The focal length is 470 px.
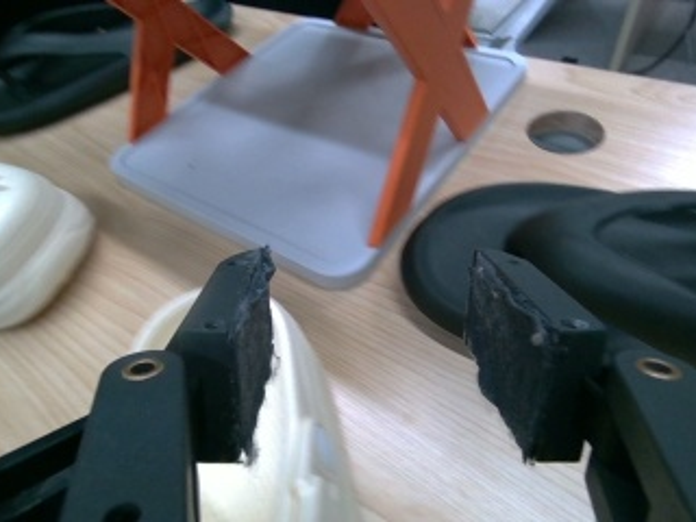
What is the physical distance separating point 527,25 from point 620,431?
6.408 feet

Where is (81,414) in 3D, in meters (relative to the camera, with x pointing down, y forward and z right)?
(0.081, 0.243, -0.140)

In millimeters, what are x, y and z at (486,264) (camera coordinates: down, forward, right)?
(1, 99, 28)

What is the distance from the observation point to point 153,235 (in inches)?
12.65

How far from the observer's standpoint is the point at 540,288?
86mm

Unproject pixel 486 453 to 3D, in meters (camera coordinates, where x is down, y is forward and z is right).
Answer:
(0.083, 0.205, 0.059)

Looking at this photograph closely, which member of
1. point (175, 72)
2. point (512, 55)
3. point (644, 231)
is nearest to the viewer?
point (644, 231)

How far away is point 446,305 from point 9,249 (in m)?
0.243

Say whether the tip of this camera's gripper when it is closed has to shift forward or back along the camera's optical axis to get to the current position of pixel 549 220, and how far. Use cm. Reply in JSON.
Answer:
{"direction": "forward", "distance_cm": 9.9}

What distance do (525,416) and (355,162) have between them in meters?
0.262

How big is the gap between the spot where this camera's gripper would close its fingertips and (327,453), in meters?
0.078

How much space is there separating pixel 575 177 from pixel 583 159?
0.062ft

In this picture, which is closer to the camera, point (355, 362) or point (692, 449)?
point (692, 449)

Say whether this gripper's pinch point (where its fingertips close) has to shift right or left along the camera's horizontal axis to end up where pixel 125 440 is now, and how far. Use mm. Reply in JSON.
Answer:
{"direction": "left", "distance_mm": 31}

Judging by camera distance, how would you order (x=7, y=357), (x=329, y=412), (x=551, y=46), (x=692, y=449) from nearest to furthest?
(x=692, y=449), (x=329, y=412), (x=7, y=357), (x=551, y=46)

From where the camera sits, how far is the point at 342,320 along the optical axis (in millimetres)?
258

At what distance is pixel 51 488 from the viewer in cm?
5.9

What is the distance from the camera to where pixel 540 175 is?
30.7cm

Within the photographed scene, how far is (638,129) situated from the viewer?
0.322 meters

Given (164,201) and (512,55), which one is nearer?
(164,201)

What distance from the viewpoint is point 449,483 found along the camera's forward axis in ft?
0.656

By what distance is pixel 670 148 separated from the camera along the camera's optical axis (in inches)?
12.06

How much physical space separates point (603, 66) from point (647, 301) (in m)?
1.631

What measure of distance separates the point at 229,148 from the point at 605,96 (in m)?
0.280

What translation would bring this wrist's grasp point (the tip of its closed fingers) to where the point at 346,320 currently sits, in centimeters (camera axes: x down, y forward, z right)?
(2.6, 14.5, -0.6)

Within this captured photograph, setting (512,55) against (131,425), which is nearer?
(131,425)

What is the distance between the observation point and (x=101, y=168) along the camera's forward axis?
381 mm
